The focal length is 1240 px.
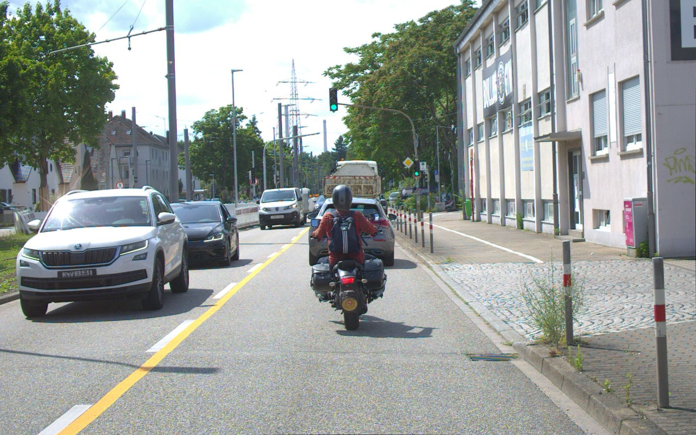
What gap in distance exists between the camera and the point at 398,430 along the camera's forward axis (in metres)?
8.11

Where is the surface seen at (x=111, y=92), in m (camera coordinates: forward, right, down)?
(66.33, -12.52, -6.39)

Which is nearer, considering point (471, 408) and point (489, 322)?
point (471, 408)

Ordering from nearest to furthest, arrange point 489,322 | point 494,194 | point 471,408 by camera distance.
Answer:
point 471,408 < point 489,322 < point 494,194

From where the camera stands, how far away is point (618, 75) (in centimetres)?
2765

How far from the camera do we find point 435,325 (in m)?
14.8

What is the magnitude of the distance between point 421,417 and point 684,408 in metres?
1.80

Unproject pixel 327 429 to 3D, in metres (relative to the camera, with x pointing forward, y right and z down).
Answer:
(8.19, -0.12, 1.42)

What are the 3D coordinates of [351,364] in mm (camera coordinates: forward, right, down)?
(11416, 50, 1380)

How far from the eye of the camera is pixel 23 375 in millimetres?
10944

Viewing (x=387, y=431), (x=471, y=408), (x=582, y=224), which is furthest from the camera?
(x=582, y=224)

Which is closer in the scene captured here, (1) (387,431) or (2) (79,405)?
(1) (387,431)

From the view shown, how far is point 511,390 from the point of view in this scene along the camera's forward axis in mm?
9852

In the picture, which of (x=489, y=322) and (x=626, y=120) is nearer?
(x=489, y=322)

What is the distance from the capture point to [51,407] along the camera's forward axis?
9.03m

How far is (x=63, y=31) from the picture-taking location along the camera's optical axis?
6415 centimetres

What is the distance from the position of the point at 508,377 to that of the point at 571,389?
949mm

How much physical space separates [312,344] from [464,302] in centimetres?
531

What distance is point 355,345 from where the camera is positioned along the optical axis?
13.0 meters

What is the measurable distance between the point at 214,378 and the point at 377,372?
1445 millimetres

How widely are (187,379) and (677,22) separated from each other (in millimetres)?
15882

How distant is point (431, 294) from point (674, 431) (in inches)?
461

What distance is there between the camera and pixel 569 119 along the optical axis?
33.3m
